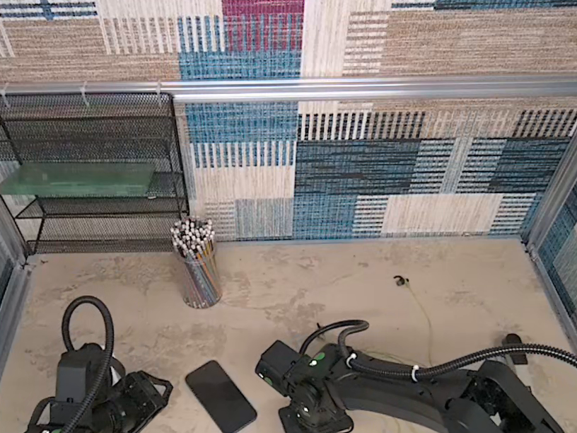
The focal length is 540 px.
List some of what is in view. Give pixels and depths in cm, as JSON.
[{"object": "black wire shelf rack", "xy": [75, 171], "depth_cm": 107.5}, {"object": "green board on shelf", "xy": [40, 180], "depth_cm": 99.6}]
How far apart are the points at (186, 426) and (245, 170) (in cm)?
53.5
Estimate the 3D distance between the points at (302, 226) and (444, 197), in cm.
32.2
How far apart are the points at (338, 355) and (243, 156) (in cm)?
55.9
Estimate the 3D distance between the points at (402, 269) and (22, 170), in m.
0.81
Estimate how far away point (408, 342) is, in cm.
105.6
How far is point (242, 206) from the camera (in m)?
1.20
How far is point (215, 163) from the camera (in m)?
1.11
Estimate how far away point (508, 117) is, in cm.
104.2
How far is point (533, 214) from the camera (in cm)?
122.4
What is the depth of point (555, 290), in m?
1.20
